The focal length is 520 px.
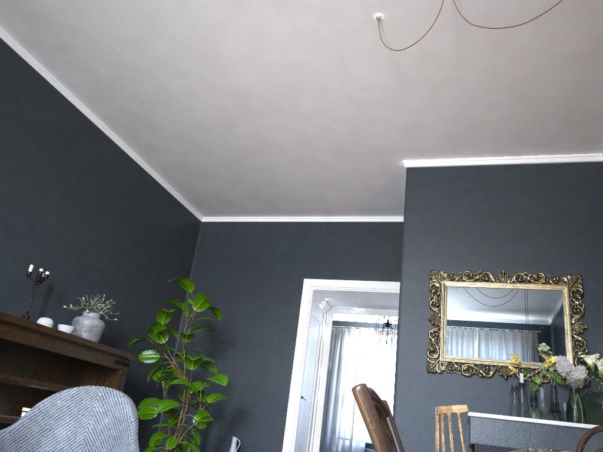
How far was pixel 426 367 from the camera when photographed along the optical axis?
3.74m

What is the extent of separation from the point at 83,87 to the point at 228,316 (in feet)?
8.93

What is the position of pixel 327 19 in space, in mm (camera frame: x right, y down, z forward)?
(150, -1262, 3061)

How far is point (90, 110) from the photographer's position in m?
4.30

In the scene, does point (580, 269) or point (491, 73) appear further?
point (580, 269)

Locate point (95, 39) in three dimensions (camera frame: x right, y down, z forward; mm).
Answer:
(-1372, -1298, 3480)

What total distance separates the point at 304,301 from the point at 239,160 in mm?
1621

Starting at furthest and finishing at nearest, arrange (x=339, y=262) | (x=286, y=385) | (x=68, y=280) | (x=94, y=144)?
(x=339, y=262), (x=286, y=385), (x=94, y=144), (x=68, y=280)

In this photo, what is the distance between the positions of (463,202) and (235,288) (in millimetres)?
2685

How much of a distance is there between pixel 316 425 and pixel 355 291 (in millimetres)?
1651

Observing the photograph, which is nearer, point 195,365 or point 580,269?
point 580,269

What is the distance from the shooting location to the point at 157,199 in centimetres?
530

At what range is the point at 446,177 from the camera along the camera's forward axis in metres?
4.30

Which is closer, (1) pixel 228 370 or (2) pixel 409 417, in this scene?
(2) pixel 409 417

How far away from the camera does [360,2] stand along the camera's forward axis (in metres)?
2.92

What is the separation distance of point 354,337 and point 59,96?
711 centimetres

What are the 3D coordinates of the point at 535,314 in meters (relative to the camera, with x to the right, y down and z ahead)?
(1.65, 0.57, 3.68)

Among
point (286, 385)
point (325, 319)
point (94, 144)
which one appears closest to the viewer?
point (94, 144)

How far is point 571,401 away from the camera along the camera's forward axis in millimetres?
3159

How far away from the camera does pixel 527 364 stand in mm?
3563

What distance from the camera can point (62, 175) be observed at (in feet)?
13.3

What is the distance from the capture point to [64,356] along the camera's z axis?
402cm

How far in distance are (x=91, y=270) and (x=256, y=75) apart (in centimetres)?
215
